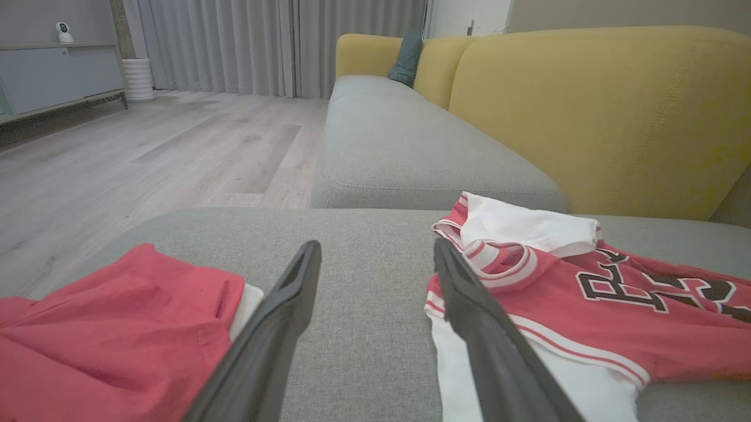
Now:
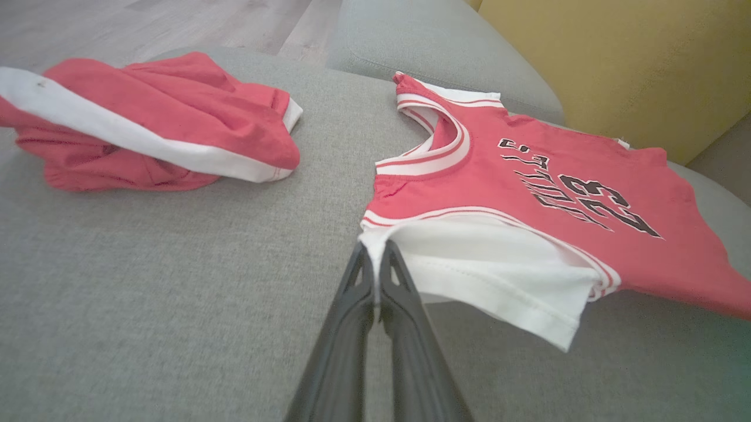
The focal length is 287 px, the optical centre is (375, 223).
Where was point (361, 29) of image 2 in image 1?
[340, 155]
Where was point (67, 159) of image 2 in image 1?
out of view
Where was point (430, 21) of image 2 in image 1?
[405, 133]
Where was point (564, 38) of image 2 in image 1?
[538, 121]
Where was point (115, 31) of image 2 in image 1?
[121, 185]
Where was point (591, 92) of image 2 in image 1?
[583, 167]
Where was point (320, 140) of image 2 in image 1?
hidden
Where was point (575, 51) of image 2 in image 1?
[553, 131]
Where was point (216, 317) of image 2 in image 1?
out of view
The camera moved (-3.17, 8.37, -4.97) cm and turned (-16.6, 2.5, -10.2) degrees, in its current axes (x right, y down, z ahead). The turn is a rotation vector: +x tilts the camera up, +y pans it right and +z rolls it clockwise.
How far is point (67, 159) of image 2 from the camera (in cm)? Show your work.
In image 1: out of view, so can't triangulate
Estimated depth ≈ 16.2 cm
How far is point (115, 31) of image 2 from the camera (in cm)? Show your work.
In image 1: (121, 185)
Lens distortion: too large to triangulate
Estimated depth ≈ 105.2 cm
